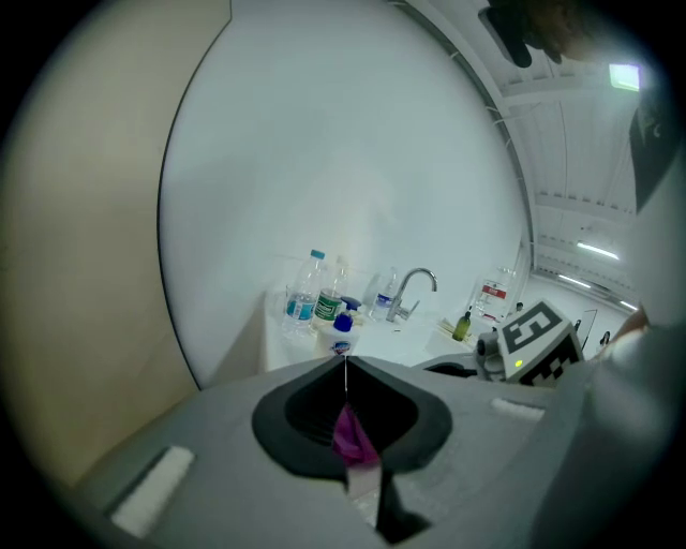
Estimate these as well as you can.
- Is the bottle at (343,330) more than 20 cm from where the picture was taken?
a) Yes b) No
- a) Yes
- Is the surface at (372,311) more than 30 cm from where the picture was taken?
a) Yes b) No
- a) Yes
- Is the surface at (472,323) more than 55 cm from where the picture was taken?
a) No b) Yes
- b) Yes
- Is the surface at (278,294) more than 70 cm from where the picture was taken?
a) Yes b) No
- b) No
- Is the surface at (221,361) more than 20 cm from where the picture was taken?
a) Yes b) No
- a) Yes
- Is the surface at (456,193) more than 150 cm from where the picture was taken?
a) No b) Yes
- a) No
